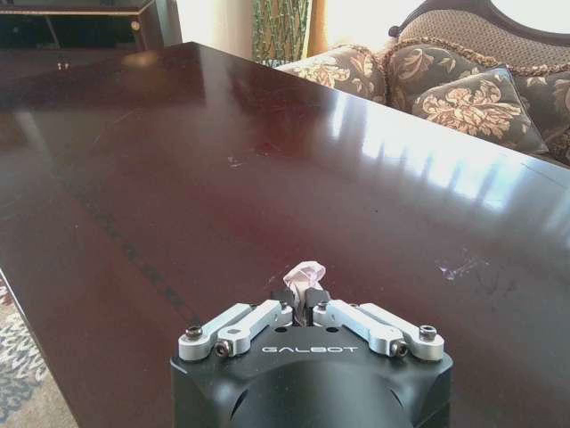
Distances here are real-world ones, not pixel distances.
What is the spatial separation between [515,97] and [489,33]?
14.90 inches

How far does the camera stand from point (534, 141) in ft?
3.380

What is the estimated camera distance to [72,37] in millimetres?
1919

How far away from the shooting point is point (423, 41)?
1.319 metres

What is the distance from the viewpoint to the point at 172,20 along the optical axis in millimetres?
2261

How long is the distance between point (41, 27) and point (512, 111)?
90.00 inches

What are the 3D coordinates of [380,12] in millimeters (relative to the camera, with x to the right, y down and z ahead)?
(618, -1268, 2158)

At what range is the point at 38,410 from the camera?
92.1 cm

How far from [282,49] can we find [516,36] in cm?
165.8

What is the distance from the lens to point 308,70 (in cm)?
122.3

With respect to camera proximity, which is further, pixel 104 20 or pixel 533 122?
pixel 104 20

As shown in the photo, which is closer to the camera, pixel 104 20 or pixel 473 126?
pixel 473 126

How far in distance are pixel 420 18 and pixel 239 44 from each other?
5.239 ft

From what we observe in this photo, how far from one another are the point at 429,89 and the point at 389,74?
18.1 centimetres

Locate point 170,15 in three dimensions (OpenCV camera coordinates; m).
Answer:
(-0.718, -1.298, 2.238)

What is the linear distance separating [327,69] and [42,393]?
134.6 centimetres

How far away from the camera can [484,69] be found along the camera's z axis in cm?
122.0

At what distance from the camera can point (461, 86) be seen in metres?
1.188

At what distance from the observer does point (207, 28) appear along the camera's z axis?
2.416 metres

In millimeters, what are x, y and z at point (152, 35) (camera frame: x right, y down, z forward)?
(-789, -1109, 2120)
